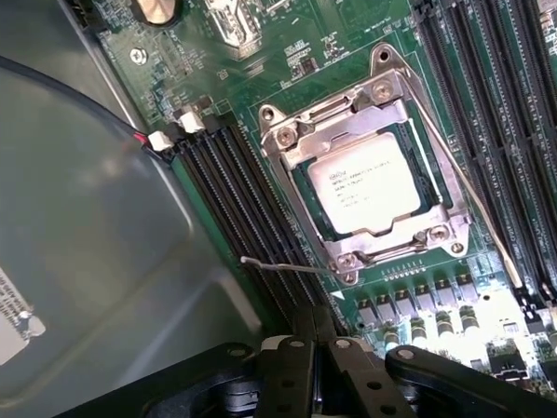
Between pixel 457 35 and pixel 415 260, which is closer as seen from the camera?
pixel 457 35

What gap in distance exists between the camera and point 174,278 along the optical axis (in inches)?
7.01

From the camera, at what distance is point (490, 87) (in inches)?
5.66

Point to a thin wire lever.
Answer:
(284, 266)

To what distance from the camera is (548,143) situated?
0.145 meters

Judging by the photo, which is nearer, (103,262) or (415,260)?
(103,262)

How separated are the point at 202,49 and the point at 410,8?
92 mm

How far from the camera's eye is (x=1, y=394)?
103 mm

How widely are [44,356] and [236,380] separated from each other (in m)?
0.066

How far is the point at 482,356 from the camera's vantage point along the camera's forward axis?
19.4cm

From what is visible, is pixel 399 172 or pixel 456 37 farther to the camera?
pixel 399 172

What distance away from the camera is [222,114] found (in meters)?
0.169

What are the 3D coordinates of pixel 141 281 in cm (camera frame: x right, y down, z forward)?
(-6.0, 3.2, 16.0)

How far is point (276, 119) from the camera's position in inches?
6.82

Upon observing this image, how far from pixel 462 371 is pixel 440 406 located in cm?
1.0

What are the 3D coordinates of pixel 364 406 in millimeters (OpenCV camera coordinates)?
(18, 41, 75)

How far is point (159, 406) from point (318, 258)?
12.8cm

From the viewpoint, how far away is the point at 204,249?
0.673 feet

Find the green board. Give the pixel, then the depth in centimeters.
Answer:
(508, 295), 17.7 centimeters
